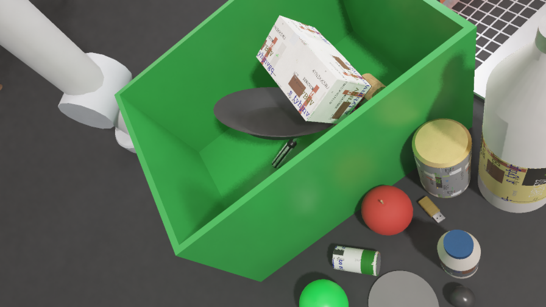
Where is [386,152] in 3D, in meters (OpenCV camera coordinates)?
(0.146, -0.001, 0.496)

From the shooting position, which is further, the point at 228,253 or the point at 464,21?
the point at 228,253

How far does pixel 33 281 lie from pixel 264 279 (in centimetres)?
54.0

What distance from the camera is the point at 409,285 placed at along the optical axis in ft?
1.690

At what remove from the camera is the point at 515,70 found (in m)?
0.309

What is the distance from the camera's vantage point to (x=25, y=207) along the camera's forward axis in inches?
36.57

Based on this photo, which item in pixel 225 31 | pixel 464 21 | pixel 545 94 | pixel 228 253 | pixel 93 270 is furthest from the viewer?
pixel 93 270

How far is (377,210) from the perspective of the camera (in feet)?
1.688

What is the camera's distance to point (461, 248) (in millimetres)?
416

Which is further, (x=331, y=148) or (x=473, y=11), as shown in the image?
(x=473, y=11)

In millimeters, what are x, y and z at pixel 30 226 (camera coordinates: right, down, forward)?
(-564, 169, 892)

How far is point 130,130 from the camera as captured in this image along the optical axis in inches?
21.49

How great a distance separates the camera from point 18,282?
0.831m

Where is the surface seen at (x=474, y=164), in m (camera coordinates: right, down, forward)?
(0.288, 0.016, 0.548)

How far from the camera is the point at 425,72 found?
0.406 m

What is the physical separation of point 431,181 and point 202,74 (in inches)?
15.39

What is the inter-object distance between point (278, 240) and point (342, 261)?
94 mm

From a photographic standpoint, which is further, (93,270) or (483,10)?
(93,270)

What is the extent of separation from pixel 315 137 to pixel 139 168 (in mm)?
397

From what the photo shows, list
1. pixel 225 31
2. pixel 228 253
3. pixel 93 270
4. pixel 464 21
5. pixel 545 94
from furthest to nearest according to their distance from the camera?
pixel 93 270
pixel 225 31
pixel 228 253
pixel 464 21
pixel 545 94

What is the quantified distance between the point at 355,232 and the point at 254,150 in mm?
245

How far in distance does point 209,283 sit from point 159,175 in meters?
0.232

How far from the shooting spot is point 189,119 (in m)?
0.696
